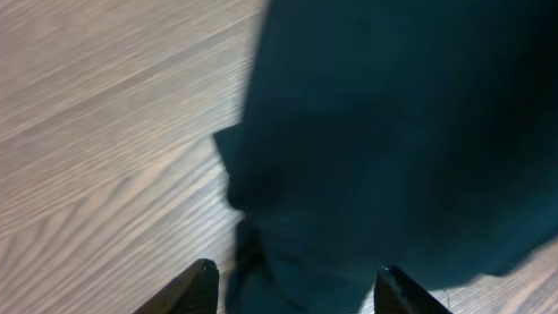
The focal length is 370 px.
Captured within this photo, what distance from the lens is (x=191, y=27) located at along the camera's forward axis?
0.393m

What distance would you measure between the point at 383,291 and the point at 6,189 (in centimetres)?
39.4

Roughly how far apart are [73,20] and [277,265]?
330mm

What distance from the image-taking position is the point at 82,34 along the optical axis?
15.42 inches

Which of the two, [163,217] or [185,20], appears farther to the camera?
[185,20]

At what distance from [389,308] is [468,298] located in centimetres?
31.7

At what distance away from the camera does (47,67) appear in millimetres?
385

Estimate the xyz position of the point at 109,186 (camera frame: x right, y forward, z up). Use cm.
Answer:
(-16.2, 36.2, -2.8)

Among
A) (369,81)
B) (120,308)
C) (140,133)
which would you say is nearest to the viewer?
(369,81)

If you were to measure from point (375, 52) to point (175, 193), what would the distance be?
0.226 metres

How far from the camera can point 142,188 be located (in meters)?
0.361

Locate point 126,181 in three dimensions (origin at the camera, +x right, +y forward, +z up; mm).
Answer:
(-146, 362, -24)

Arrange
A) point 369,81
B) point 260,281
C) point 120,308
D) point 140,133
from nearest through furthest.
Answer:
point 369,81 → point 260,281 → point 120,308 → point 140,133

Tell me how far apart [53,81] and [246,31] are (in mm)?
202

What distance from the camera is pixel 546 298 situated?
0.339 metres

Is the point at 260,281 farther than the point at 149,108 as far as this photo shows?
No

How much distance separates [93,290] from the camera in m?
0.344

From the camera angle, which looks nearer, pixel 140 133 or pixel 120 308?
pixel 120 308

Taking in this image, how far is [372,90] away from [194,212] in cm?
20.3

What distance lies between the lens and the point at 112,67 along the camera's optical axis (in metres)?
0.385

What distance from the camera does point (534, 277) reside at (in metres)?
0.342

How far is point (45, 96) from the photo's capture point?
0.379m

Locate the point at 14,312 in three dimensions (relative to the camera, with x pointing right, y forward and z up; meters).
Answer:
(-0.234, 0.341, -0.138)
